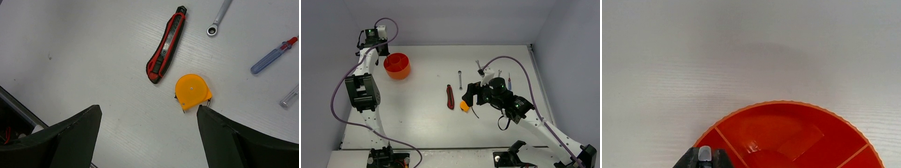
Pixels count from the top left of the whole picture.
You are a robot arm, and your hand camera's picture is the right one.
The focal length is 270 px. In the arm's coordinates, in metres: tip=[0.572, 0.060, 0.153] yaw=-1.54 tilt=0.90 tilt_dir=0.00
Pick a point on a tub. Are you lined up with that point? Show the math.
Tub: pixel (803, 140)
Going straight down, the gripper lands at: (705, 154)
Gap right in the image ≈ 0.087 m
Gap up in the image ≈ 0.004 m
Image right, in the arm's axes = (cos(yaw), sin(yaw)) = (cos(-1.54), sin(-1.54)) = (0.031, -1.000)
Image up, in the arm's axes = (-sin(yaw), cos(yaw)) = (1.000, 0.031)
Move = gap right · image right + gap up · image up = 0.087 · (0.031, -1.000) + 0.004 · (1.000, 0.031) = (0.007, -0.087) m
Goal = tip + move = (0.572, 0.060) + (0.007, -0.087) = (0.579, -0.027) m
Distance to move = √(0.007² + (-0.087)²) = 0.087 m
Lined up (within 0.02 m)? 0.087 ≥ 0.02, so no
